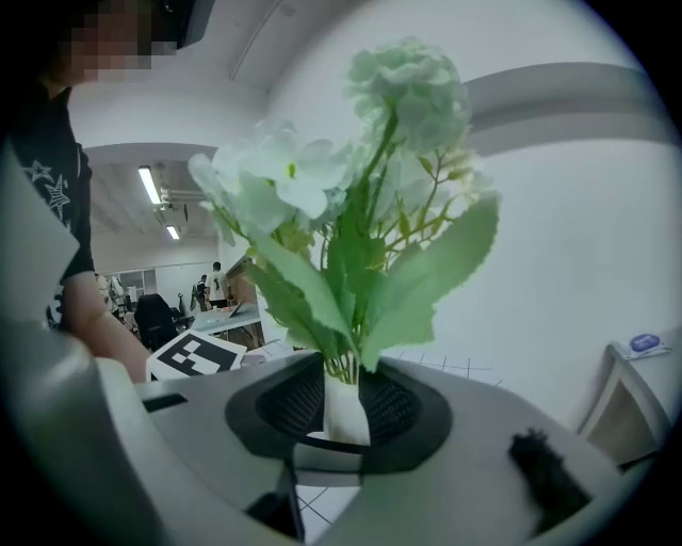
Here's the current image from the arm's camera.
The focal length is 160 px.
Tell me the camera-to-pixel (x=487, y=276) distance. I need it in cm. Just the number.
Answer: 37.2
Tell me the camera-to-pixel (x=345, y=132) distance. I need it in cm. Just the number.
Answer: 48.0
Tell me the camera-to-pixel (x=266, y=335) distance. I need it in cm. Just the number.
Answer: 123.0
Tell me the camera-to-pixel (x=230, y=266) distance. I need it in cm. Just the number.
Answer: 274.3
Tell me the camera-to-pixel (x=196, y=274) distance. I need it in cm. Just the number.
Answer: 409.5
